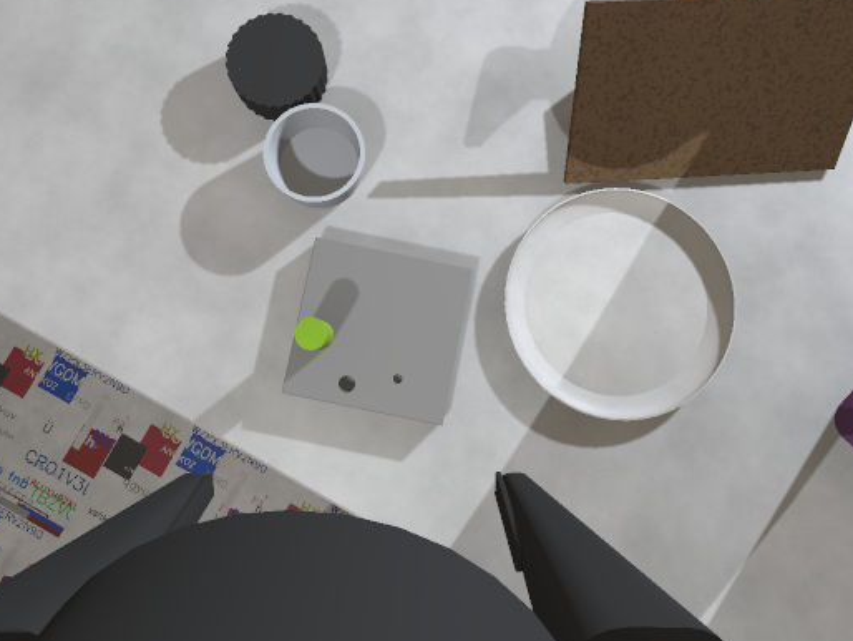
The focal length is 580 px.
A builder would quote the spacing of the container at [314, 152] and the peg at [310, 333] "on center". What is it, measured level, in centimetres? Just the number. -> 10.3
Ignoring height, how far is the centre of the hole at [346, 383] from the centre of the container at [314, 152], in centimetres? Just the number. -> 13.2
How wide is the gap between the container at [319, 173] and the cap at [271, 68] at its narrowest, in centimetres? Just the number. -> 0.5
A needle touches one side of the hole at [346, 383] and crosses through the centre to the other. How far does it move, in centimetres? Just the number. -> 1.0
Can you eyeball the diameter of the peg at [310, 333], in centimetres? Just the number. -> 1.7
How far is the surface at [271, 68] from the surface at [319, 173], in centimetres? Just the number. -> 6.5
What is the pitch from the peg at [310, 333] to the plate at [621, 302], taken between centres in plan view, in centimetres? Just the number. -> 17.7
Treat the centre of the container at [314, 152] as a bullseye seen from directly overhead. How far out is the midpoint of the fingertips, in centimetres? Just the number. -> 14.8
